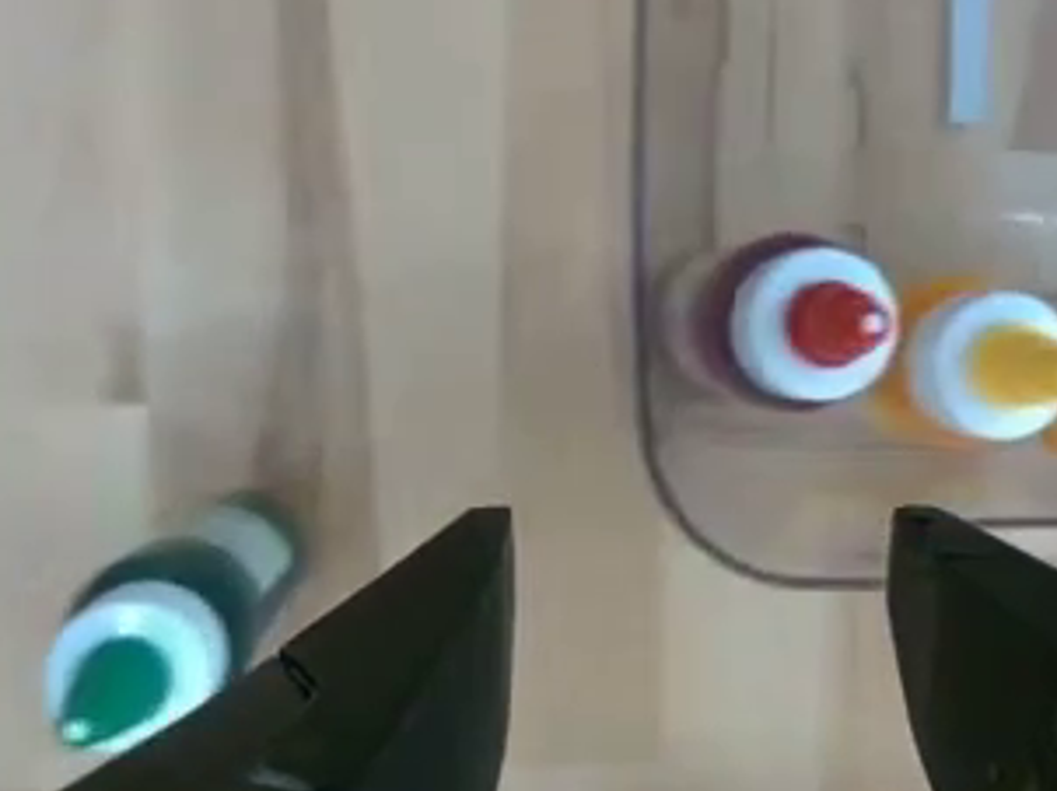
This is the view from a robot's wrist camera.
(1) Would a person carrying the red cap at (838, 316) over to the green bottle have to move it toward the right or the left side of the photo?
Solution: left
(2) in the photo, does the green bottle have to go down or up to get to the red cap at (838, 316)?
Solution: up
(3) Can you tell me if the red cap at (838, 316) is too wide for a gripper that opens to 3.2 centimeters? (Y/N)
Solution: N
